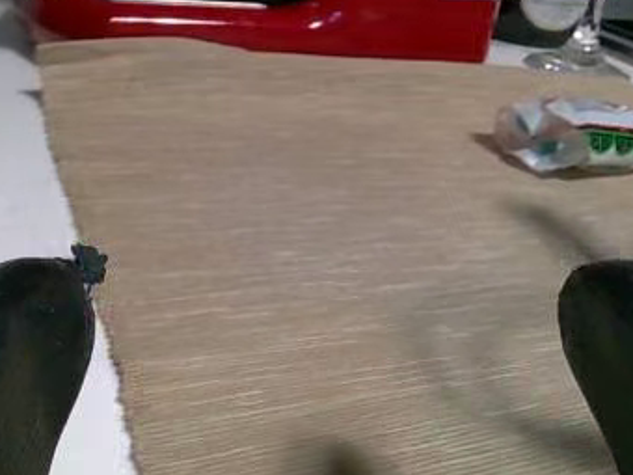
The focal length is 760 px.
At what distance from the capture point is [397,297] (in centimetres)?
21.9

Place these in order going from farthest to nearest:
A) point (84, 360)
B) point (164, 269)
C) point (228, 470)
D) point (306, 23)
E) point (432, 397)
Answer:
point (306, 23) → point (164, 269) → point (432, 397) → point (228, 470) → point (84, 360)

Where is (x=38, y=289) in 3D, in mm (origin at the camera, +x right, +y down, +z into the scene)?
(-32, 6, 85)

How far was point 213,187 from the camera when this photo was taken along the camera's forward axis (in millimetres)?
267

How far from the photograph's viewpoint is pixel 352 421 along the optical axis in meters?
0.169

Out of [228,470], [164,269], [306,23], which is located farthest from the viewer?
[306,23]

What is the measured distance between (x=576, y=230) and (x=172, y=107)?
0.568 feet

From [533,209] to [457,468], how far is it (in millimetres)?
149

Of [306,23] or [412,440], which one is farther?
[306,23]

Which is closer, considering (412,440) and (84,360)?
(84,360)

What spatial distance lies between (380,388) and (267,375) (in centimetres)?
2.7

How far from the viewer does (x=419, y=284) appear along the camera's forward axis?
227mm

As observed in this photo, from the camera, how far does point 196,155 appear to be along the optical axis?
291 mm

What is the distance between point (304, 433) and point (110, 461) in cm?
4.1

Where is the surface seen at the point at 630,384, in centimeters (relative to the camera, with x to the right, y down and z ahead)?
(3.6, 1.7, 9.0)

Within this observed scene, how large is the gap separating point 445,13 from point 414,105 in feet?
0.208

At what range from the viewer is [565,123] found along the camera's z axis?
12.44 inches

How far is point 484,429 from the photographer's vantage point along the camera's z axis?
0.174m

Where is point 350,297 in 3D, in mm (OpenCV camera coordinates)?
(10, 17, 215)

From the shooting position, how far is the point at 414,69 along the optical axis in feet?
1.302

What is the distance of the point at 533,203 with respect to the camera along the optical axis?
11.50 inches

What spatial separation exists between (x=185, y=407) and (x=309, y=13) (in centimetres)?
25.9

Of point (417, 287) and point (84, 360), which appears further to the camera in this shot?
point (417, 287)
